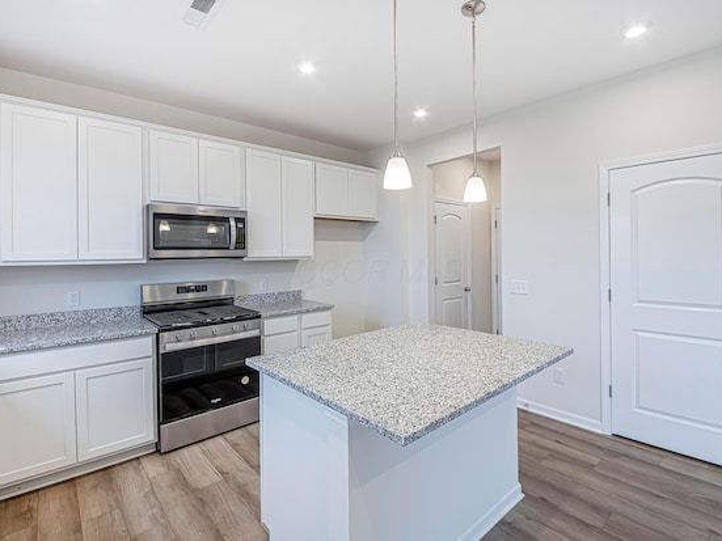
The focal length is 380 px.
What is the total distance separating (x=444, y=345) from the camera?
2081 mm

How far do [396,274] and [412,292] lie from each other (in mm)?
283

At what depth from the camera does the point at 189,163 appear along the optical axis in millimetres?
3171

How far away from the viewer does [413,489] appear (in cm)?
157

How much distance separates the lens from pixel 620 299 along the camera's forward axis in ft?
9.17

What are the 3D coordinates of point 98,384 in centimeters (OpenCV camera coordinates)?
(-171, 75, 259)

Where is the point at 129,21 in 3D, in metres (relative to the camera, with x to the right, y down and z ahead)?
(-1.28, -1.38, 2.18)

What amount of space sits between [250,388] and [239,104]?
2437 millimetres

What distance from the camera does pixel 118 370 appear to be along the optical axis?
2.65 metres

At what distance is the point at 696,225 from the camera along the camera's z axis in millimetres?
2445

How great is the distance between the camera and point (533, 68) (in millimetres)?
2639

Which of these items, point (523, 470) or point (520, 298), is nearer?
point (523, 470)

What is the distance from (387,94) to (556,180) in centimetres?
157

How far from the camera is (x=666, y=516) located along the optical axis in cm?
199

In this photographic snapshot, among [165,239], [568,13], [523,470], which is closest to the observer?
[568,13]

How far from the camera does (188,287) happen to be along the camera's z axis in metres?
3.42

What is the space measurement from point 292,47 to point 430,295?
279cm

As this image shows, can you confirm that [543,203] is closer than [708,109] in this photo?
No

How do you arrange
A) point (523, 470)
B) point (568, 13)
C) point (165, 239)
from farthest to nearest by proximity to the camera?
point (165, 239)
point (523, 470)
point (568, 13)

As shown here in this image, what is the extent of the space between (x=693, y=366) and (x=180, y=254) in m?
3.81

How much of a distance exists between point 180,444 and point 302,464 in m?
1.72

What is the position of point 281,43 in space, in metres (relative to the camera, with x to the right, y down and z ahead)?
(-0.49, -1.40, 2.39)

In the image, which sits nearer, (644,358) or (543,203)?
(644,358)
